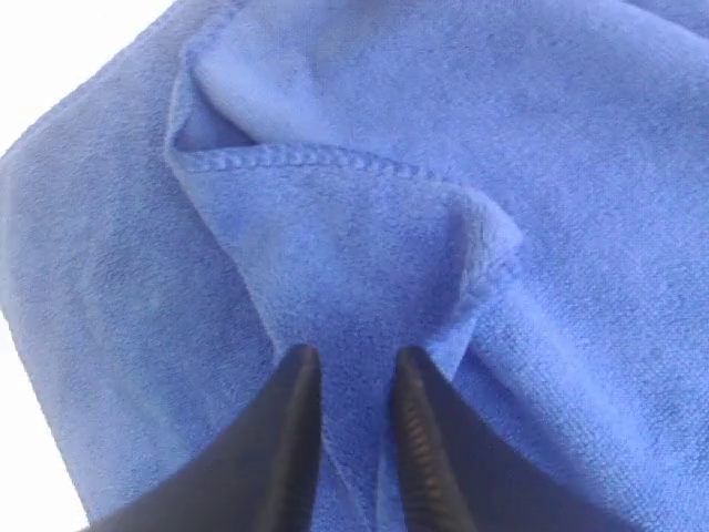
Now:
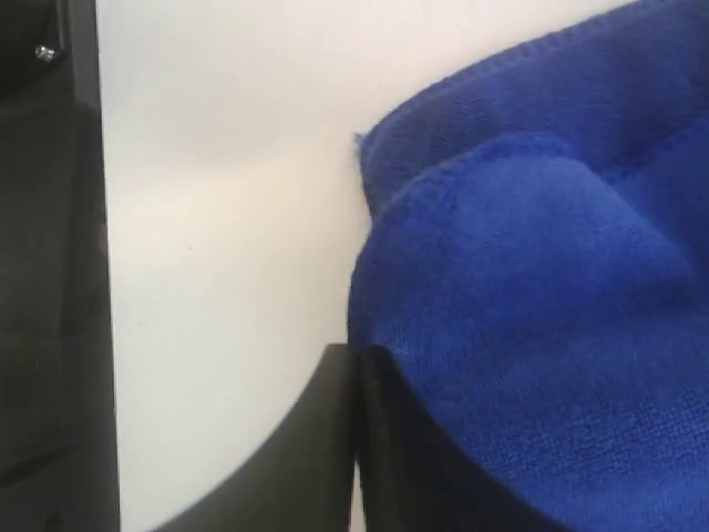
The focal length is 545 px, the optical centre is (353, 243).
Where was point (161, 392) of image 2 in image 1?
out of view
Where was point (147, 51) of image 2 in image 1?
out of view
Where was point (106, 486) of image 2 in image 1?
out of view
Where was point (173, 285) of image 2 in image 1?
out of view
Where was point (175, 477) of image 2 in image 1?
out of view
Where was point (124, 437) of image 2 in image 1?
out of view
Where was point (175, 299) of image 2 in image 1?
out of view
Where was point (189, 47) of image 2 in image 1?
out of view
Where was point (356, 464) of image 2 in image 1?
on the gripper
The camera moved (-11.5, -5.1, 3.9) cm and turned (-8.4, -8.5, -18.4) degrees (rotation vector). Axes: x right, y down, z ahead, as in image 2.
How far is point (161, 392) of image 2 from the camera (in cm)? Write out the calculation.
Match in image 1: out of view, so can't triangulate
Depth ≈ 24.9 cm
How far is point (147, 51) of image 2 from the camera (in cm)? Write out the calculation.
Match in image 1: out of view, so can't triangulate
Depth ≈ 28.0 cm
